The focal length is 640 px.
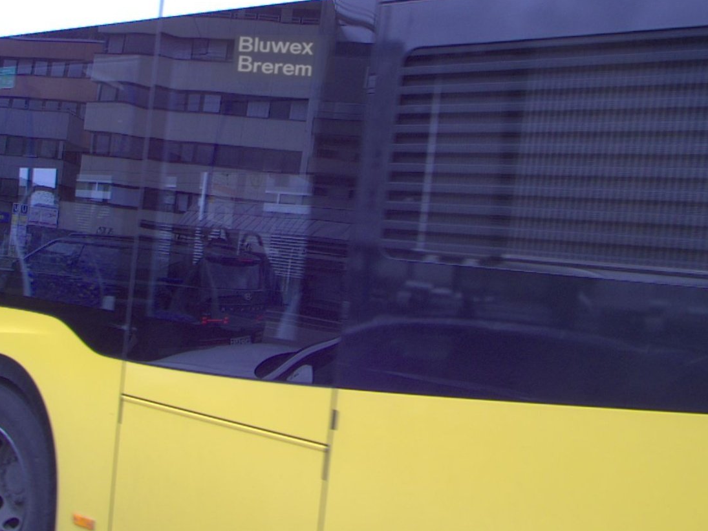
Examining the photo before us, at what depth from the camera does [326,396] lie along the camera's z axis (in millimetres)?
3762

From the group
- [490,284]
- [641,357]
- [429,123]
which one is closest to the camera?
[641,357]

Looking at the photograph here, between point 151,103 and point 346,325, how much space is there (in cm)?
106

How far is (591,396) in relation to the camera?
70.5 inches

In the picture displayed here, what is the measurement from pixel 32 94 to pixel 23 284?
4.73 feet

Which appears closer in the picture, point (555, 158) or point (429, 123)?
point (555, 158)

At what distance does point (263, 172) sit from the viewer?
4979 mm

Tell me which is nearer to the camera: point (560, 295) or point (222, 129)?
point (560, 295)

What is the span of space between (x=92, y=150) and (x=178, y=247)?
3.67ft

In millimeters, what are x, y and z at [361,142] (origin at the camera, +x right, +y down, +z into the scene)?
(17, -372, 2065)

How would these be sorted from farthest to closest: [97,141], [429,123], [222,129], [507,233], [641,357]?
[97,141] > [222,129] > [429,123] > [507,233] > [641,357]

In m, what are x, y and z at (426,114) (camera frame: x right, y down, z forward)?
(0.23, -0.48, 2.20)

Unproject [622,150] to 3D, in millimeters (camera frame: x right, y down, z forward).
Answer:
(744, -305, 1901)

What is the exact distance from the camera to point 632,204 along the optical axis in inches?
72.0

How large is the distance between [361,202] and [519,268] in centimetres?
50

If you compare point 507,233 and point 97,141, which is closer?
point 507,233

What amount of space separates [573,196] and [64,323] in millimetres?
2009

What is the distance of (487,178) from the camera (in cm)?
200

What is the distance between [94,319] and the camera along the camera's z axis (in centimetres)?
292

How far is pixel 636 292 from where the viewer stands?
1845 millimetres

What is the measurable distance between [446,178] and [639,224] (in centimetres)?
57

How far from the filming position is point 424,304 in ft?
6.28

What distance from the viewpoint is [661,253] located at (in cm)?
178
